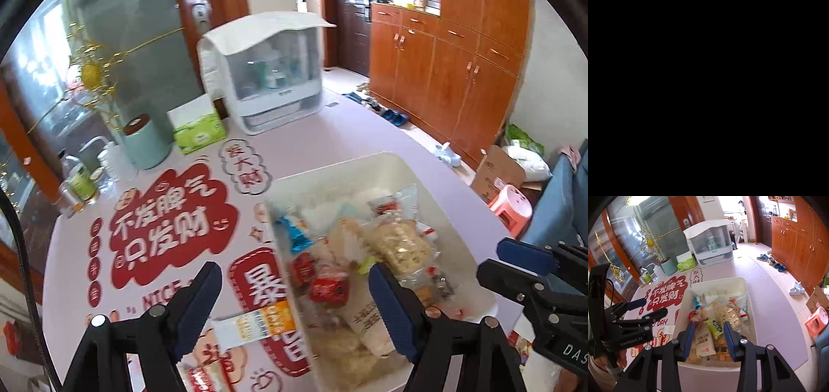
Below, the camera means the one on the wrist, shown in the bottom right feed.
Would a ruler show the green packet located at (715, 328) as wider than 20 mm?

yes

Identify whichever of the white pouch located at (704, 342) and the white plastic bin located at (717, 281) lies farther from the camera.

white plastic bin

What is the depth value of the green packet located at (715, 328) in millimeters? Number only.

272

